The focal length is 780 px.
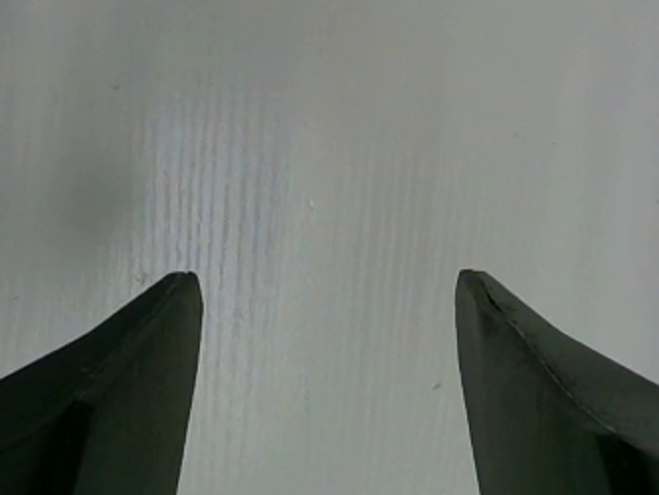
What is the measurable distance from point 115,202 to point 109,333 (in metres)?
0.094

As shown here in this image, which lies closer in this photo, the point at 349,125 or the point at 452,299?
the point at 349,125

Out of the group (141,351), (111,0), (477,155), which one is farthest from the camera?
(477,155)

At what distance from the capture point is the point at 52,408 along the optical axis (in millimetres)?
84

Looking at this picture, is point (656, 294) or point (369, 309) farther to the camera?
point (656, 294)

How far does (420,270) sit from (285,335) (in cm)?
5.2

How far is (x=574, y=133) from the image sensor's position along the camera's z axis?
0.284 m

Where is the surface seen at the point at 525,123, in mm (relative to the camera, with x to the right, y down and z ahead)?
(69, -44, 270)

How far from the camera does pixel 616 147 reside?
29.7 centimetres

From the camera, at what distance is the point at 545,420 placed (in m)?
0.087

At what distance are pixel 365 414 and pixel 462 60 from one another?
0.119 metres

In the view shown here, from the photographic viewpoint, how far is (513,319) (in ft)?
0.377

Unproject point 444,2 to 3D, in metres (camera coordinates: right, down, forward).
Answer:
(0.037, -0.078, 0.243)

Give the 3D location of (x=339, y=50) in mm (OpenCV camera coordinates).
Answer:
(3, -58, 226)

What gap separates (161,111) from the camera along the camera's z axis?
20.1cm

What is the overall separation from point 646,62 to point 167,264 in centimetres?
20.5

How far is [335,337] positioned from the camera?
242mm

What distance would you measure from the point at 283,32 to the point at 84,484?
0.156 metres

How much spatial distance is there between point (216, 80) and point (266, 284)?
6.0 centimetres

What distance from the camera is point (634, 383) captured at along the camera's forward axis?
0.091m

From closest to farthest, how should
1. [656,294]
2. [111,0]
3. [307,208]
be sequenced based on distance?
[111,0]
[307,208]
[656,294]

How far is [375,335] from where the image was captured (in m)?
0.250

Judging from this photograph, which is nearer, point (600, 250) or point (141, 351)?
point (141, 351)
